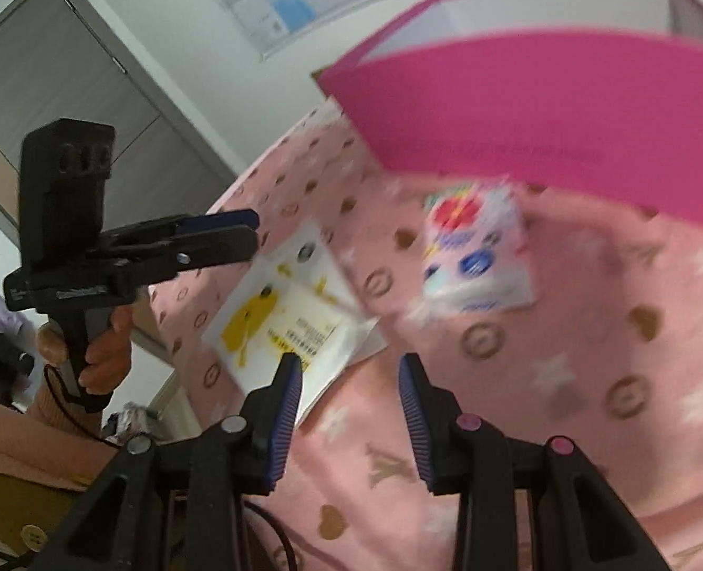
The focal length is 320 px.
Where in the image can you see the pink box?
(562,125)
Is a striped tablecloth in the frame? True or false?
false
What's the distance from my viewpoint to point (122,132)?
Looks like 1.00 meters.
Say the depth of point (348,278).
Around 0.22 meters.
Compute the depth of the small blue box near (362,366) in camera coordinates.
I don't see the small blue box anywhere in the frame.
